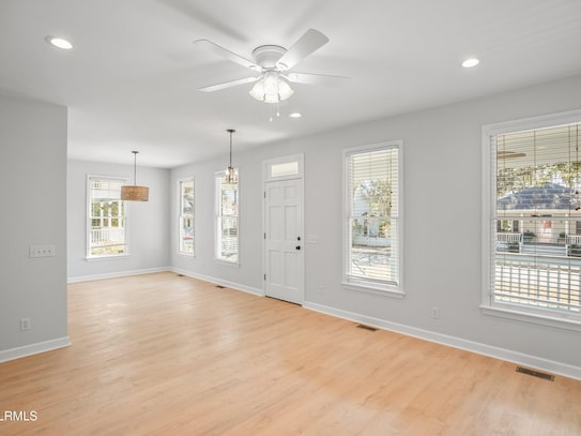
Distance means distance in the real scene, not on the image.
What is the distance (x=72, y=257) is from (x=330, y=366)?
6.65 meters

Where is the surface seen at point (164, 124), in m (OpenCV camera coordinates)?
(-1.78, -1.32, 4.66)

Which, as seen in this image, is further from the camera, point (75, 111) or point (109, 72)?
point (75, 111)

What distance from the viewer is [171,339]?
3989 mm

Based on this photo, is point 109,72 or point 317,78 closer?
point 317,78

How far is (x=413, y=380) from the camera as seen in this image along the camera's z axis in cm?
293

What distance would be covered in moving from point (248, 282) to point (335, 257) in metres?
2.27

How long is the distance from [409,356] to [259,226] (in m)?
3.59

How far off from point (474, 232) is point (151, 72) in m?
3.62

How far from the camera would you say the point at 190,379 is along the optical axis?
300 cm

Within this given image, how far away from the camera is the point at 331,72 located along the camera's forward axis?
2.92 m

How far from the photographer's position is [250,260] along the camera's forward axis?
21.0ft

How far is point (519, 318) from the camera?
3214 mm

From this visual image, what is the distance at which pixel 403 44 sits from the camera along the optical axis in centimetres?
243

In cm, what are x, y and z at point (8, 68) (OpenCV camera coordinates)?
(-243, -129, 287)

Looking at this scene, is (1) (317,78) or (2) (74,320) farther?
(2) (74,320)

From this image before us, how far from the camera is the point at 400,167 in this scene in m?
4.11

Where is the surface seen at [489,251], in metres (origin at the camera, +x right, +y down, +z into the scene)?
(2.12, 0.35, 3.41)

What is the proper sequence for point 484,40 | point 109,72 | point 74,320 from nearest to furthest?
1. point 484,40
2. point 109,72
3. point 74,320

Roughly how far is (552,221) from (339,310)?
282cm

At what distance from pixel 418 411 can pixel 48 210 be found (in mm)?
4239

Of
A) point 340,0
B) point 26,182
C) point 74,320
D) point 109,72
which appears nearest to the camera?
point 340,0

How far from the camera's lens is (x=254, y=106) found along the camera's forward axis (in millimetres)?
3889
